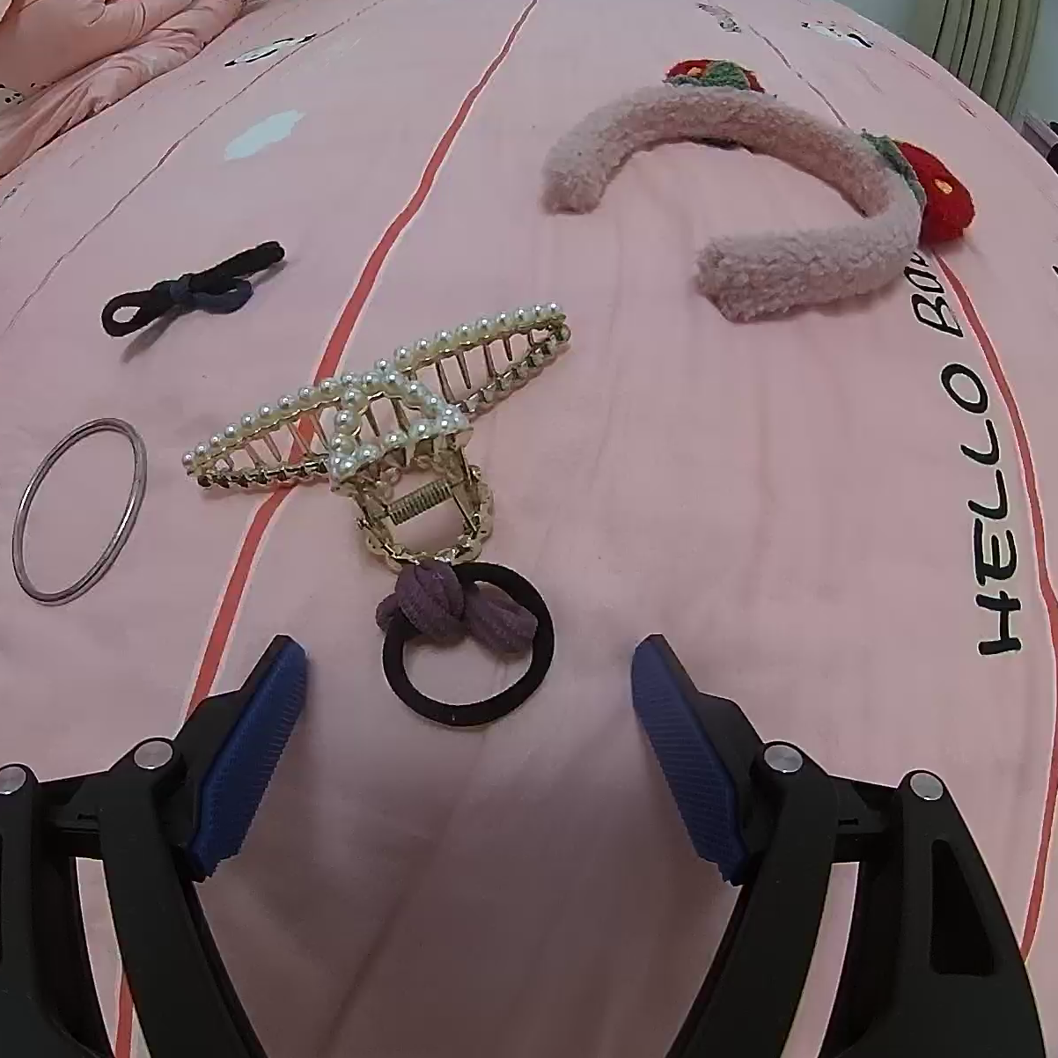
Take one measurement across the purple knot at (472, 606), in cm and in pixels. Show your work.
Actual span ≈ 3.1 cm
Edges: (394, 591), (536, 620)
Span in the image = sqrt((536 - 394)^2 + (620 - 591)^2) = 145 px
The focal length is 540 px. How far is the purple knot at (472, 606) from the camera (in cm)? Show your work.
Distance from the camera = focal length * actual span / span in the image = 540 * 3.1 / 145 = 11.5 cm
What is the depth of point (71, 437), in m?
0.17
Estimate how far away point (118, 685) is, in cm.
12.3
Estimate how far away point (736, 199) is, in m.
0.18
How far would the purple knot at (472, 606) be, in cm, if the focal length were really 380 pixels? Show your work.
Distance from the camera = focal length * actual span / span in the image = 380 * 3.1 / 145 = 8.1 cm
